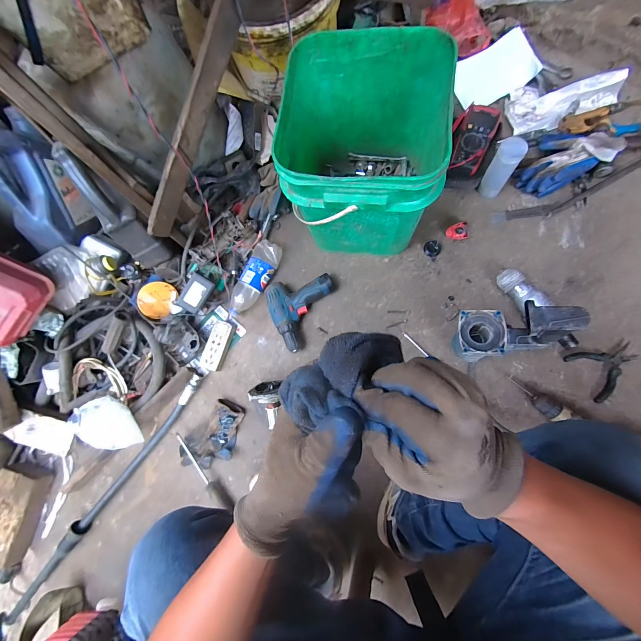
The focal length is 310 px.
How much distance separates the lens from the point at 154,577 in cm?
31.3

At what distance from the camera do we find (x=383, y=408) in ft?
0.68

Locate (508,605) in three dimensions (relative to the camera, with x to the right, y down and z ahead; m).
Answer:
(0.209, 0.317, 0.341)

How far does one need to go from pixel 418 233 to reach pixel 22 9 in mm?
825

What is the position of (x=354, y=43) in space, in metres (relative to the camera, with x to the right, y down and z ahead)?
(0.065, -0.524, 0.582)

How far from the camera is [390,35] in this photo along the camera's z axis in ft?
1.84

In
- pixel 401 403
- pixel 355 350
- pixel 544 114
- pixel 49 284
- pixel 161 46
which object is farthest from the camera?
pixel 544 114

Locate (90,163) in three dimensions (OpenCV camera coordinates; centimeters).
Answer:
(-39.9, -27.2, 53.2)

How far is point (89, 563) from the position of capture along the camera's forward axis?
0.78 metres

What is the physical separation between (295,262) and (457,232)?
0.43m

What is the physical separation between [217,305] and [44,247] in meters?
0.43

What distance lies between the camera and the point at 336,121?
755 mm

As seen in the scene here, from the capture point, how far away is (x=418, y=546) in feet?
1.69

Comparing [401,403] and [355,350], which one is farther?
[355,350]

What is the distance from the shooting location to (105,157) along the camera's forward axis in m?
0.57

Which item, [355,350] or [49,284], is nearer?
[355,350]

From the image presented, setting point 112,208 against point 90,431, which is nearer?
point 112,208

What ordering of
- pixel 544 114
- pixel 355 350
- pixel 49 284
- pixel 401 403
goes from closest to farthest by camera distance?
1. pixel 401 403
2. pixel 355 350
3. pixel 49 284
4. pixel 544 114

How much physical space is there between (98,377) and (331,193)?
757mm

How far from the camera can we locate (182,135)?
0.60 m

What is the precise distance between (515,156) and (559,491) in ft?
2.35

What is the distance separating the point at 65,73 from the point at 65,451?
86.4 cm

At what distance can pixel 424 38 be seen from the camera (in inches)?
22.11
